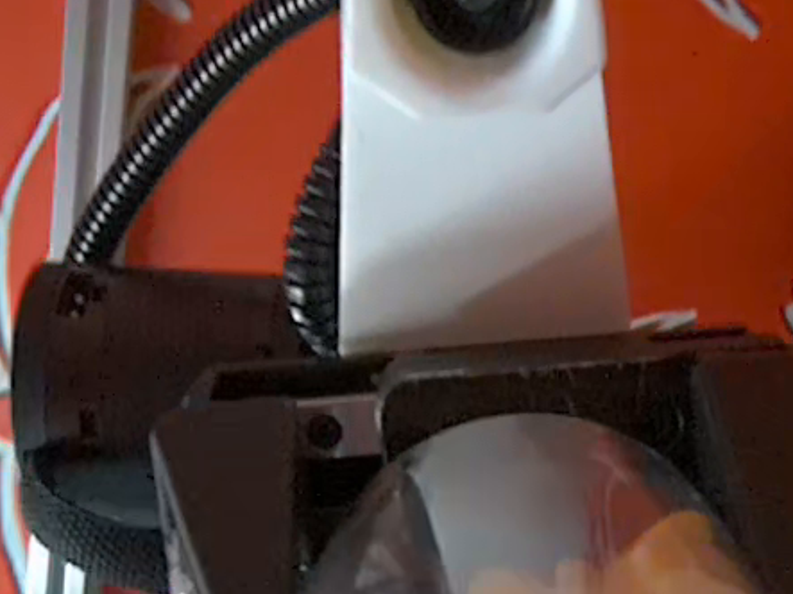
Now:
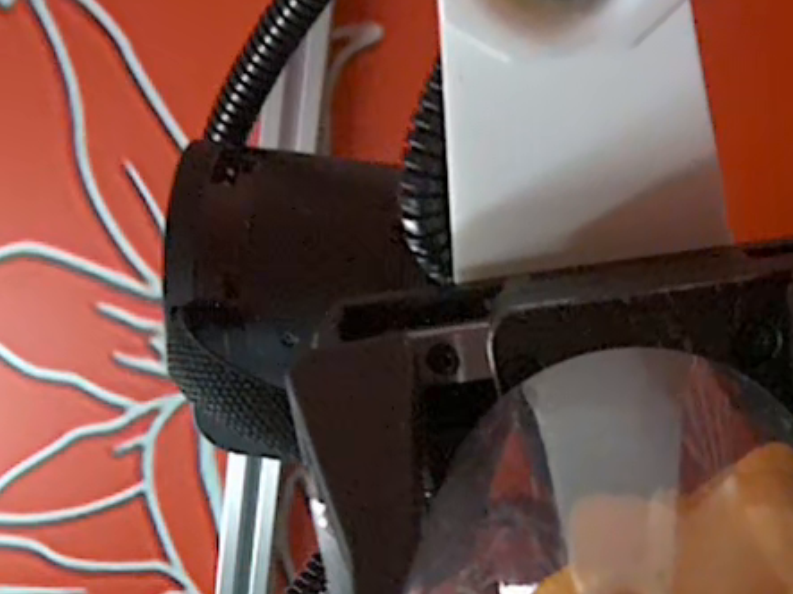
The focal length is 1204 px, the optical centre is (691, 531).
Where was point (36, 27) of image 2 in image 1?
out of view
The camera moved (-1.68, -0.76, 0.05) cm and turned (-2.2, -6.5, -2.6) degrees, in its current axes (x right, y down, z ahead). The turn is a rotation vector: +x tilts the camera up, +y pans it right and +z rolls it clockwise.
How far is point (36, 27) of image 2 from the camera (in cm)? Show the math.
In image 1: out of view, so can't triangulate
Depth by eye ≈ 62.0 cm
